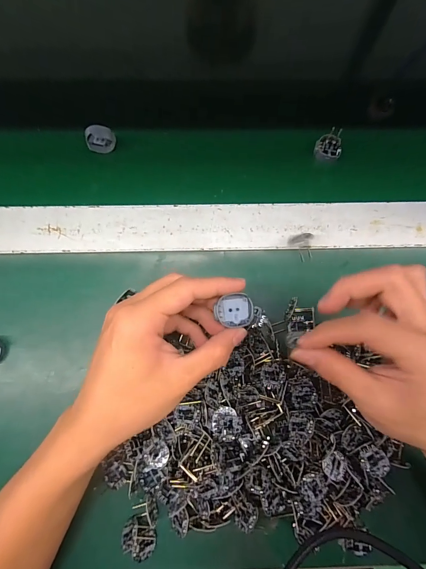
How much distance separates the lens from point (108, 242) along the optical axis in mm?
323

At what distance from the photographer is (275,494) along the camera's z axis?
0.881ft

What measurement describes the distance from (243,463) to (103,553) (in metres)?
0.163

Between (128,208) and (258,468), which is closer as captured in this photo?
(258,468)

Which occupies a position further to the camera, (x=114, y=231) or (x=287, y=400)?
(x=114, y=231)

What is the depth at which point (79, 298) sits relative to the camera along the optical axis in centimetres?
31.3

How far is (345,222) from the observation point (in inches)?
12.76

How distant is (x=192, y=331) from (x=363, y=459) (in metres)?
0.188

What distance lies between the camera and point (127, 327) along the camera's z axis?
18.3 cm

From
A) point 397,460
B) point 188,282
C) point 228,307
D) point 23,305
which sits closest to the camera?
point 188,282

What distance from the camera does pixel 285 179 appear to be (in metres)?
0.496

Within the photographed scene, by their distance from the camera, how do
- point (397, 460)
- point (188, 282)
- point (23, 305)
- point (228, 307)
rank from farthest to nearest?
point (23, 305), point (397, 460), point (228, 307), point (188, 282)

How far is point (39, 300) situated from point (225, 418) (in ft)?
0.700

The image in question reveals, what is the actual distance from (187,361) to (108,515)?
0.217m

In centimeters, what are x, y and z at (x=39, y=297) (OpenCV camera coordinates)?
(-17.0, 1.4, 31.3)

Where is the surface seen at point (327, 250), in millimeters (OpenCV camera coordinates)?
(119, -34, 318)

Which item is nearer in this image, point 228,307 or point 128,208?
point 228,307

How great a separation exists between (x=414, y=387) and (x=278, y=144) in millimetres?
401

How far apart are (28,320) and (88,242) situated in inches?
3.80

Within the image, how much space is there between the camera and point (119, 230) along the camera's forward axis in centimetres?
32.6

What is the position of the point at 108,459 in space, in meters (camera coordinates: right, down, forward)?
(-0.094, 0.159, 0.279)

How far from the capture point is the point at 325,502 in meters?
0.262

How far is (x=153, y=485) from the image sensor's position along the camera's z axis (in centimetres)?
27.7
